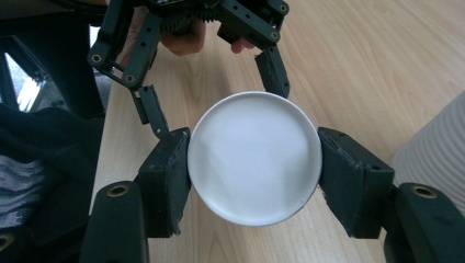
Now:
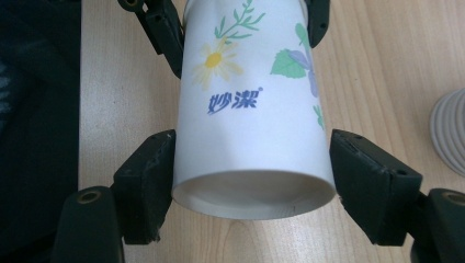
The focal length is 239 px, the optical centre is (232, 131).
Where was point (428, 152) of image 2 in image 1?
hidden
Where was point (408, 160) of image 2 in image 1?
hidden
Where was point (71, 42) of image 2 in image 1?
[95, 144]
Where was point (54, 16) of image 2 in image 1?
[86, 128]
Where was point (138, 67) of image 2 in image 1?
[141, 154]
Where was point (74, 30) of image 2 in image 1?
[98, 136]
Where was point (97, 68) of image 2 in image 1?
[110, 158]
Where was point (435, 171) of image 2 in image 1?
hidden
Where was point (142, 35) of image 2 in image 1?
[145, 132]
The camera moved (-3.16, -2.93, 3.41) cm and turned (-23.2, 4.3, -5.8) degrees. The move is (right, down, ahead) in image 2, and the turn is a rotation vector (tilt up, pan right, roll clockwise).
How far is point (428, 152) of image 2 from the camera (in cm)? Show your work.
Same point in image 1: hidden, so can't triangulate
Estimated depth ≈ 17.9 cm
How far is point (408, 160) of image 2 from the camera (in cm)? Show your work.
Same point in image 1: hidden, so can't triangulate
Estimated depth ≈ 17.6 cm
